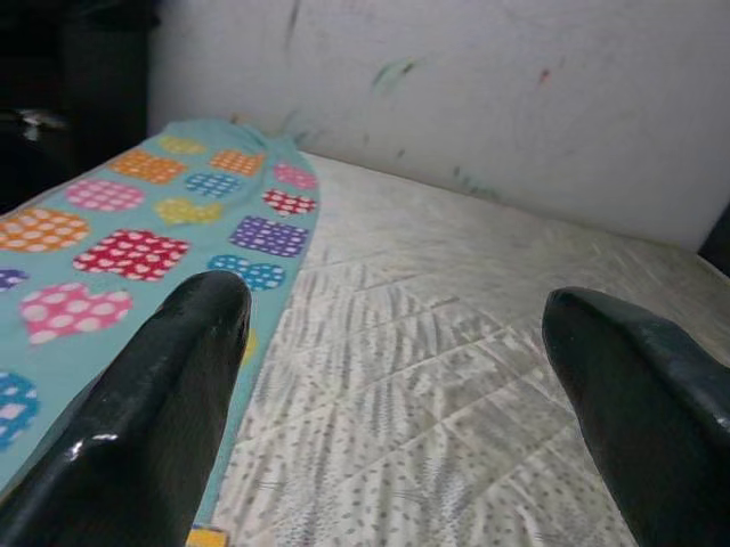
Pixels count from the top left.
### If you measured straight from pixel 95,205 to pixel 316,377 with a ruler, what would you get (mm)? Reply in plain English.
Straight-line distance, pixel 95,205 to pixel 316,377: 538 mm.

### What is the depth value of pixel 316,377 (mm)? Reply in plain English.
The scene depth at pixel 316,377 is 604 mm.

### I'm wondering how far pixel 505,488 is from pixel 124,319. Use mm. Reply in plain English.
Measured in 3D, the distance from pixel 124,319 to pixel 505,488 is 517 mm.

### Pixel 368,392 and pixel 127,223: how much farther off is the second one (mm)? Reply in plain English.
From the camera, pixel 127,223 is more distant than pixel 368,392 by 196 mm.

